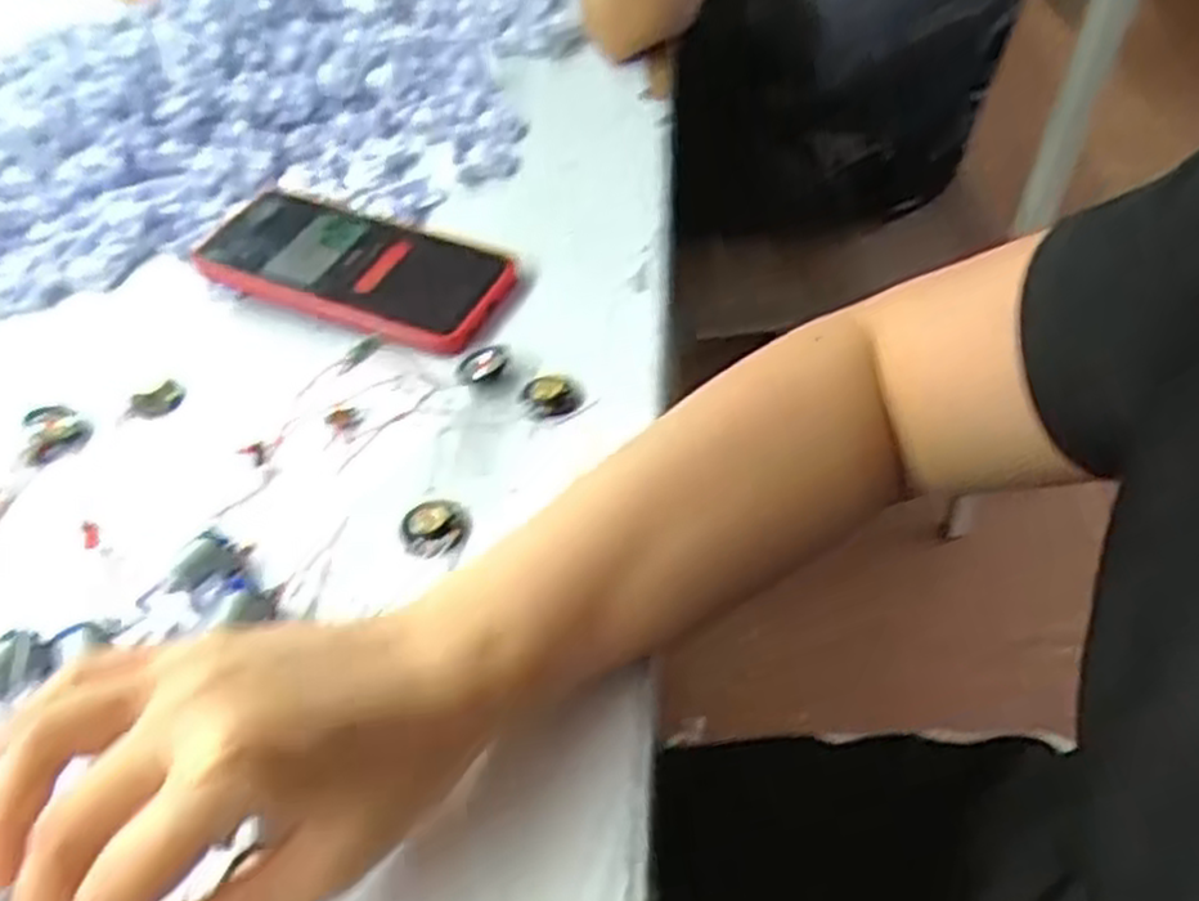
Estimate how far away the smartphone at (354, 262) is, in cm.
49.3
